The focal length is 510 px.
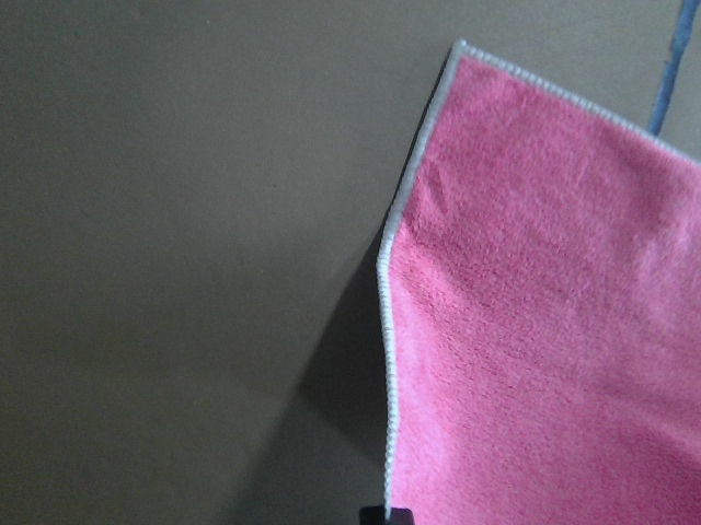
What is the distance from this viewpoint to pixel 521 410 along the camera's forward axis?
0.796 ft

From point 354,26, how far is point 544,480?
240 mm

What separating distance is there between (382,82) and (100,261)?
15.7 centimetres

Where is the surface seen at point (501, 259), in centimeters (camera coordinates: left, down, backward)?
(-7.2, -0.3, -24.6)

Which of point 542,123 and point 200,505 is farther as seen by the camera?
point 542,123

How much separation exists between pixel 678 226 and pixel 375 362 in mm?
173

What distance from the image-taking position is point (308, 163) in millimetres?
243

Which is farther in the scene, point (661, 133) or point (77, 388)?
point (661, 133)

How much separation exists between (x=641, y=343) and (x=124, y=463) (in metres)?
0.25

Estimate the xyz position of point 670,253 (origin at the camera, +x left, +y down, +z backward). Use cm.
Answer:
(-16.5, -0.6, -26.2)

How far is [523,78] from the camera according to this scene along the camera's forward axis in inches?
10.34

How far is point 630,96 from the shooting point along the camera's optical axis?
0.895 ft

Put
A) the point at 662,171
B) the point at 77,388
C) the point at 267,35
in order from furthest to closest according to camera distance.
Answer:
the point at 662,171
the point at 267,35
the point at 77,388

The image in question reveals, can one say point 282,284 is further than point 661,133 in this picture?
No

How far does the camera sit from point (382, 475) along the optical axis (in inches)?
9.38

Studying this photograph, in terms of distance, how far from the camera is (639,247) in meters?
0.26

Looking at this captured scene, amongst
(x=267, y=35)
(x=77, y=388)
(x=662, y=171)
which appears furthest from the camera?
(x=662, y=171)

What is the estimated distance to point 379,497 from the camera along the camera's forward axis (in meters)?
0.24

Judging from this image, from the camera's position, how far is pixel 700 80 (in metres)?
0.28

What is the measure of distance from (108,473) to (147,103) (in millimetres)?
165

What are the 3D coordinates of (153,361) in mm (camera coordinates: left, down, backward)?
(88, 43, -226)

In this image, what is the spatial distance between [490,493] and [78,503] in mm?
183

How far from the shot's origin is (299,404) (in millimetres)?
235
